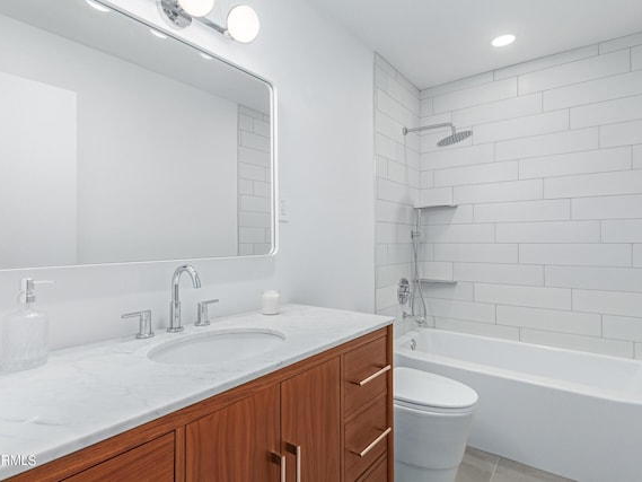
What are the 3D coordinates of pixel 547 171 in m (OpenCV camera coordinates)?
(1.57, -0.48, 2.56)

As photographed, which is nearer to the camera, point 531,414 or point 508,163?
point 531,414

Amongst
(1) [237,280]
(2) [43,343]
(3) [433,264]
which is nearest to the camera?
(2) [43,343]

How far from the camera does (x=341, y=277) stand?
2.10 m

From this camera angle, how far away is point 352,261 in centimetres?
221

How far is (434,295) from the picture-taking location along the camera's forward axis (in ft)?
9.92

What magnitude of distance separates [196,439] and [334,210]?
1503 mm

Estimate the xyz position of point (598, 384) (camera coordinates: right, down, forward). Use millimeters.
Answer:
(1737, 898, 2316)

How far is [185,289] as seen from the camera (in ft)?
4.30

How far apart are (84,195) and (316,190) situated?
110 cm

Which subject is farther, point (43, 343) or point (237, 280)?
point (237, 280)

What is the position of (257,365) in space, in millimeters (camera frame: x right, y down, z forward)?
(-148, 290, 859)

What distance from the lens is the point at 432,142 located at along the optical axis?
3.05 m

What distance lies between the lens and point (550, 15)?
2.10m

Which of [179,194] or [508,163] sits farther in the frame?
[508,163]

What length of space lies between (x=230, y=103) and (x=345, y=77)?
0.96m

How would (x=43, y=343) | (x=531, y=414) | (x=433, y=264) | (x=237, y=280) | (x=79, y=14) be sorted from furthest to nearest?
(x=433, y=264) > (x=531, y=414) > (x=237, y=280) > (x=79, y=14) > (x=43, y=343)

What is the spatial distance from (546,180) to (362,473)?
2.28 metres

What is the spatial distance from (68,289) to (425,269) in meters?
2.59

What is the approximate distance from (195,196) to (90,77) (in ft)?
1.58

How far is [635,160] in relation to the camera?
2289mm

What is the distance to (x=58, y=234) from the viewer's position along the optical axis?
1.00m

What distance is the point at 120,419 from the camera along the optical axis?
1.93 ft
